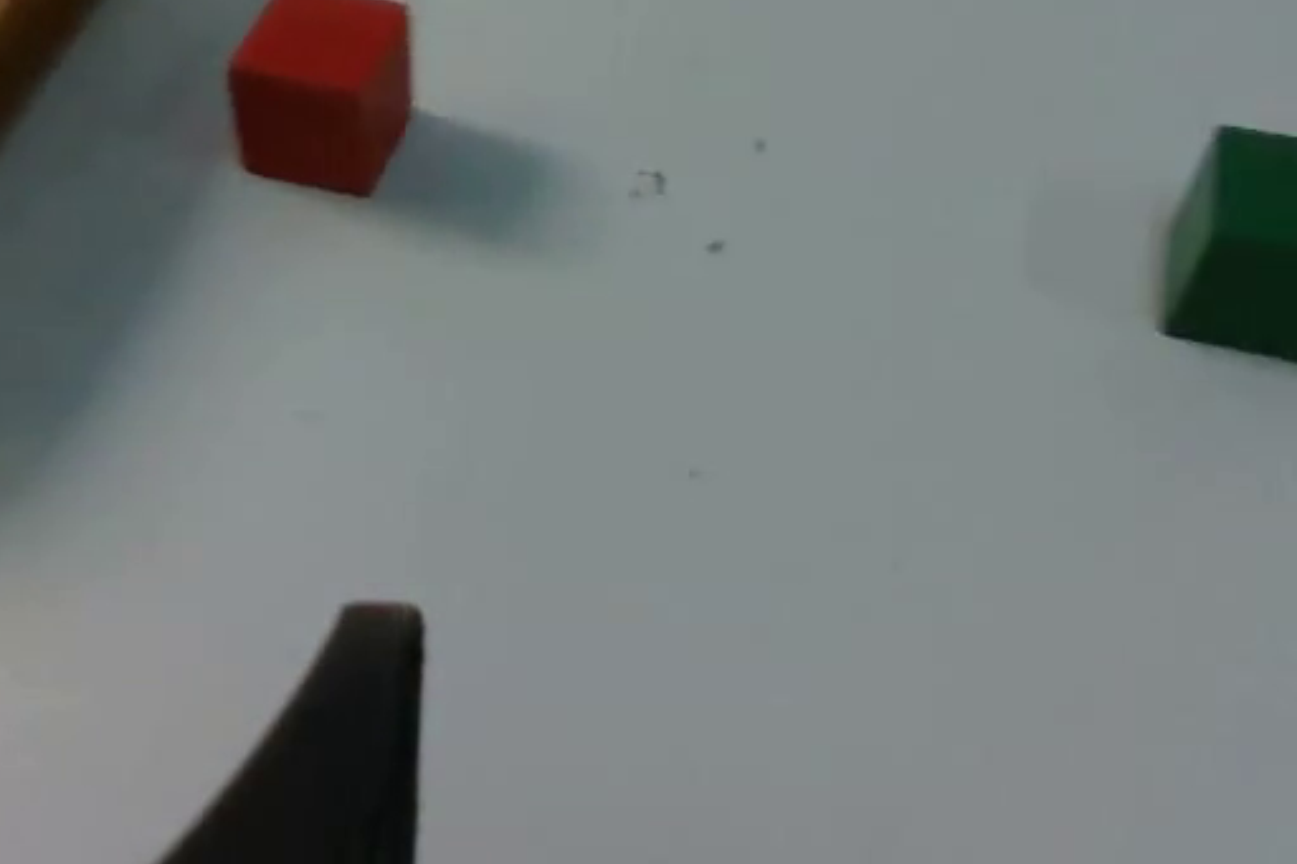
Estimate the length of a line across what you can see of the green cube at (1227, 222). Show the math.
True size ≈ 7.0 cm
Edges: (1227, 125), (1227, 348)
Apparent size = 348 - 125 = 223 px
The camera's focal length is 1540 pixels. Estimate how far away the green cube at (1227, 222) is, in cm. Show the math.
Distance = focal length · true size / apparent size = 1540 · 7.0 / 223 = 48.3 cm
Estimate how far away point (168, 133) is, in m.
0.58
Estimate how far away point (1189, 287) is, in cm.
48.5
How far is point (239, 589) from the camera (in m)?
0.45
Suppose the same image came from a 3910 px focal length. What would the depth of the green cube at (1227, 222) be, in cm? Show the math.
Distance = focal length · true size / apparent size = 3910 · 7.0 / 223 = 122.7 cm
